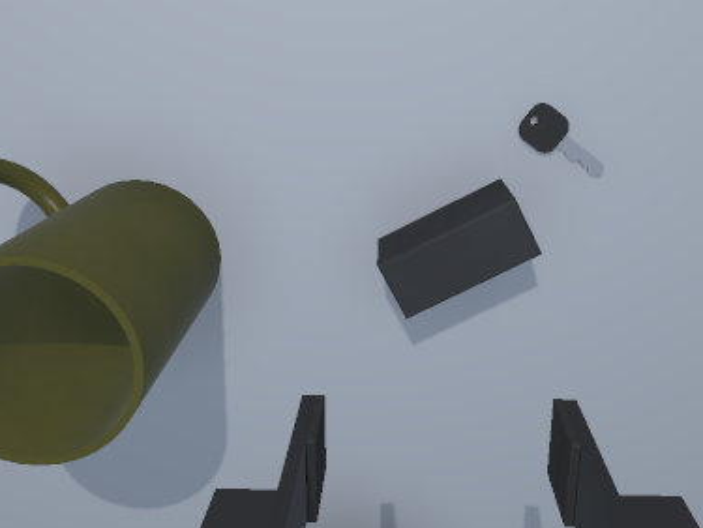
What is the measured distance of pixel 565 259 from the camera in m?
0.326

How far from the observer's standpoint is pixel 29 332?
0.974 feet

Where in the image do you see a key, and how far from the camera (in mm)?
(555, 137), 303 mm

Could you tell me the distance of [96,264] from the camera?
0.233 meters

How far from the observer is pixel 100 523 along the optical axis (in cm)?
38.9

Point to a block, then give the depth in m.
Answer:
(456, 248), 0.285 m

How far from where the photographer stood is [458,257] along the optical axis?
0.940 ft

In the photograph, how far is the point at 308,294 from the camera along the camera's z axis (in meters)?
0.339

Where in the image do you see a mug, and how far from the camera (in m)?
(44,330), 0.305 m

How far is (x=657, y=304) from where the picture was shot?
1.089ft
